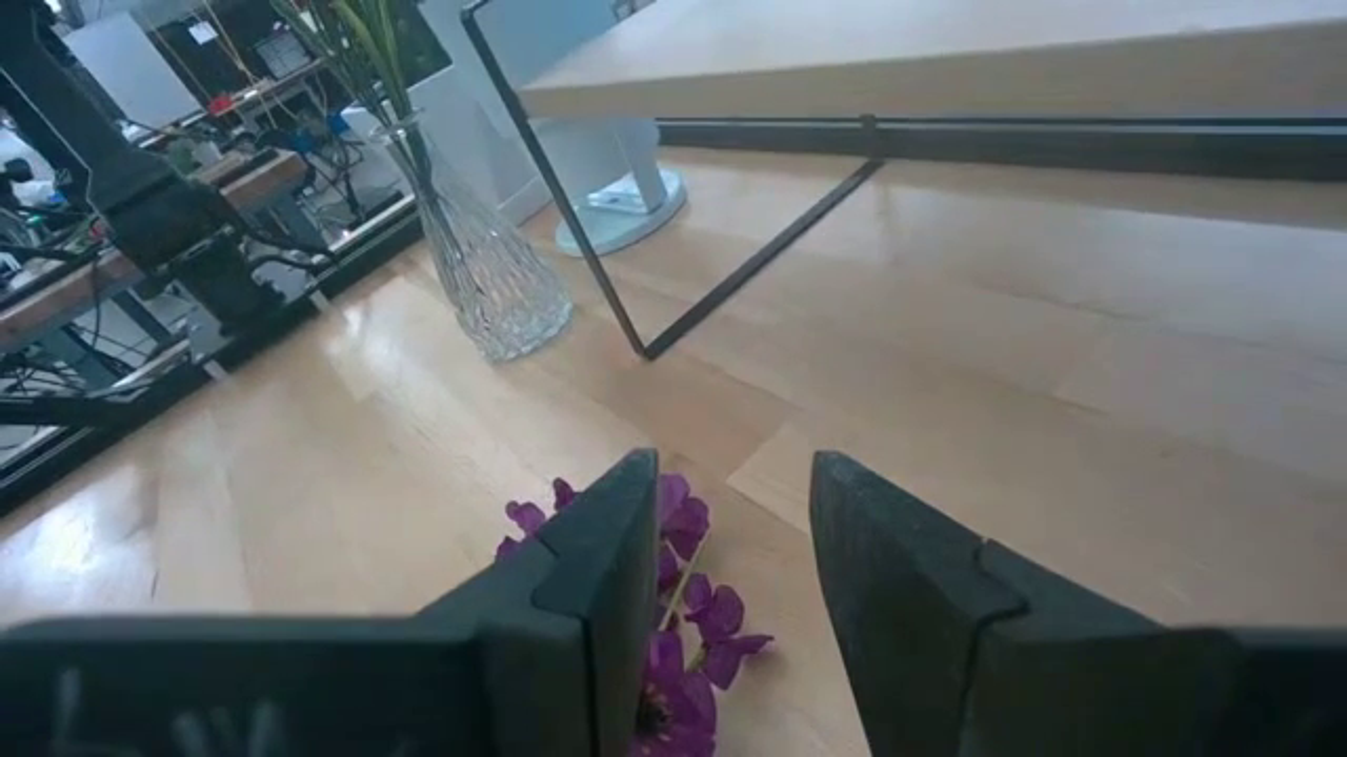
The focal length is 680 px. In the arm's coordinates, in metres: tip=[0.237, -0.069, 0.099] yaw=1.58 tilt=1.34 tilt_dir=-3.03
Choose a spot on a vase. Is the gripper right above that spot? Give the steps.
Vase: pixel (508, 293)
Where the gripper would land: below the image
Gap right in the image ≈ -0.145 m
Gap up in the image ≈ 0.287 m
Image right, in the arm's axes = (cos(yaw), sin(yaw)) = (cos(1.58), sin(1.58)) = (-0.009, 1.000)
Image up, in the arm's axes = (-sin(yaw), cos(yaw)) = (-1.000, -0.009)
Move = gap right · image right + gap up · image up = -0.145 · (-0.009, 1.000) + 0.287 · (-1.000, -0.009) = (-0.286, -0.148) m
Target = tip + move = (0.237, -0.069) + (-0.286, -0.148) = (-0.049, -0.217) m
Distance to move = √((-0.286)² + (-0.148)²) = 0.322 m
Lined up (within 0.02 m)? 0.322 ≥ 0.02, so no
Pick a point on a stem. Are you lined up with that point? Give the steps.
Stem: pixel (676, 598)
Where the gripper would land: below the image
Gap right in the image ≈ -0.048 m
Gap up in the image ≈ 0.056 m
Image right, in the arm's axes = (cos(yaw), sin(yaw)) = (cos(1.58), sin(1.58)) = (-0.009, 1.000)
Image up, in the arm's axes = (-sin(yaw), cos(yaw)) = (-1.000, -0.009)
Move = gap right · image right + gap up · image up = -0.048 · (-0.009, 1.000) + 0.056 · (-1.000, -0.009) = (-0.056, -0.049) m
Target = tip + move = (0.237, -0.069) + (-0.056, -0.049) = (0.181, -0.118) m
Distance to move = √((-0.056)² + (-0.049)²) = 0.074 m
Lined up (within 0.02 m)? 0.074 ≥ 0.02, so no
